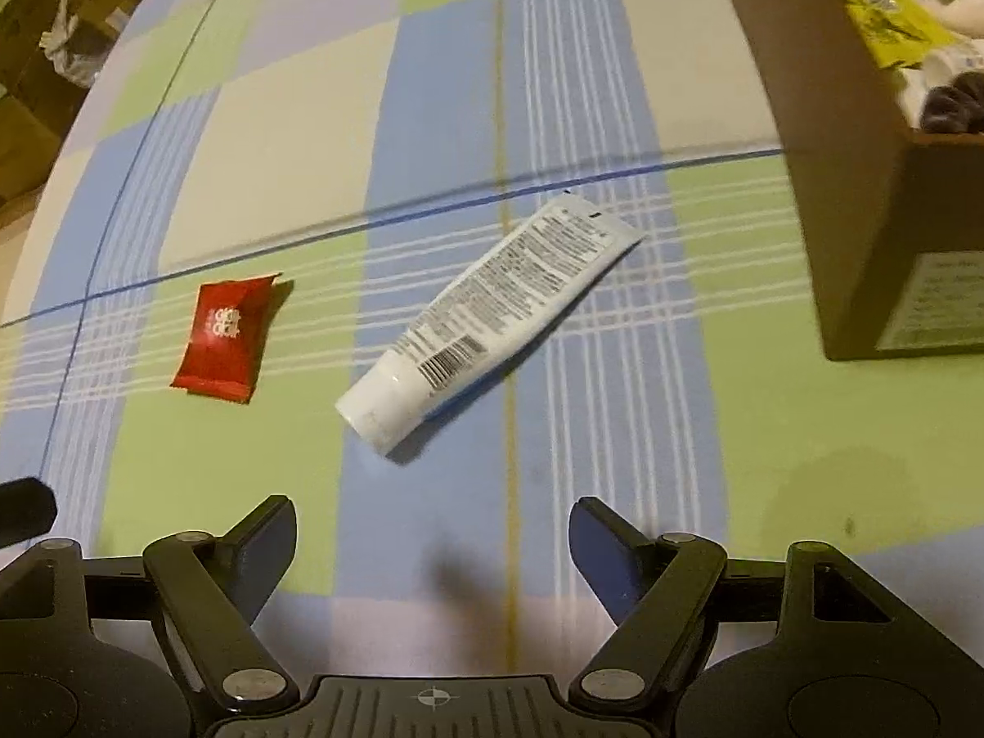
- If a card slides sideways across the lens and the yellow packet located at [895, 26] is still visible after the red snack packet located at [222, 354] is hidden, which side did the card come from, right or left?
- Left.
- If we want the red snack packet located at [222, 354] and the yellow packet located at [895, 26] less likely to touch, which way should the yellow packet located at [895, 26] be nudged sideways in the picture, right or left?
- Right.
